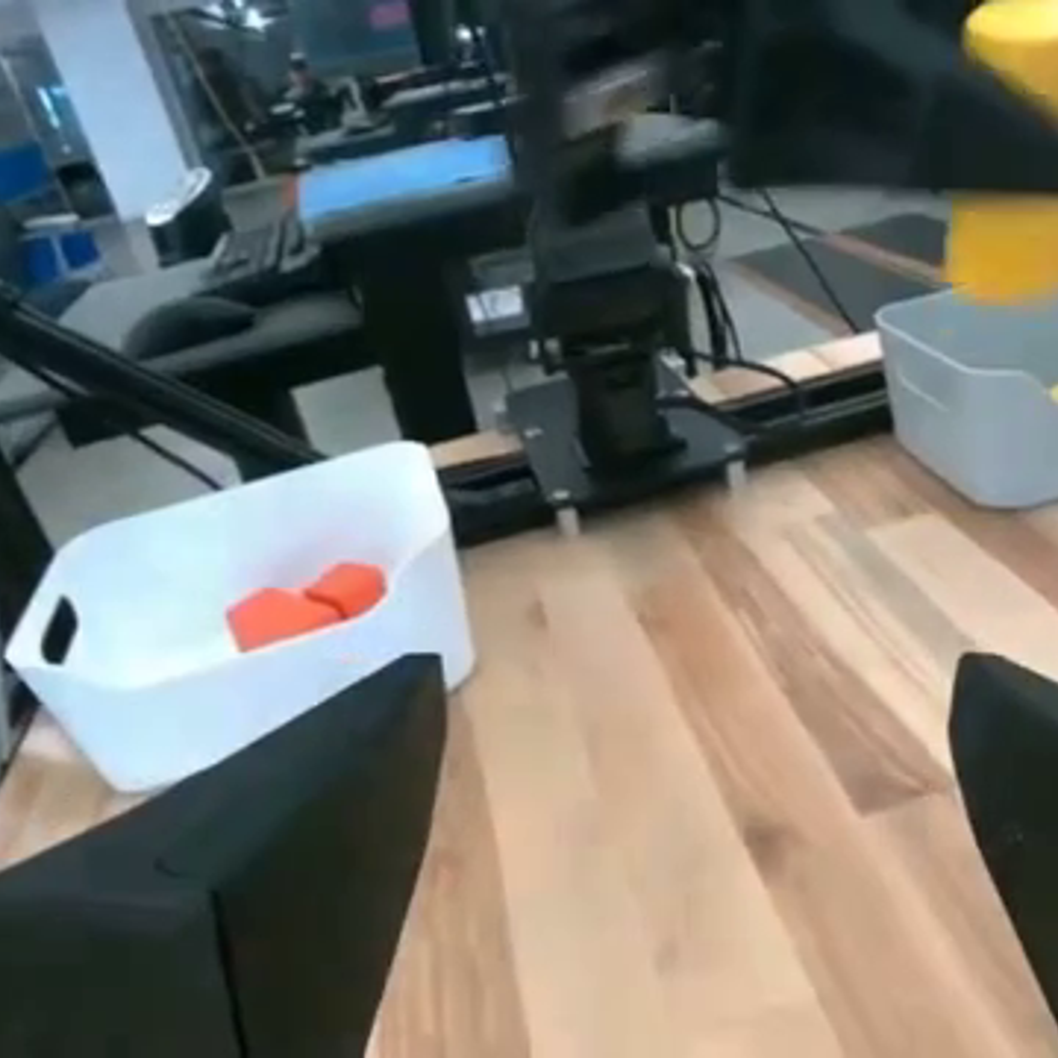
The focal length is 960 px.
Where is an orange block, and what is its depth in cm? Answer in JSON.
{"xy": [277, 615], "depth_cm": 48.6}
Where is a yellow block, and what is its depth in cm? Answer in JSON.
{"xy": [1047, 48], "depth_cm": 19.5}
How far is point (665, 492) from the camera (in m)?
0.600
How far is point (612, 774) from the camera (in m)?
0.390
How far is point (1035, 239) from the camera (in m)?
0.221
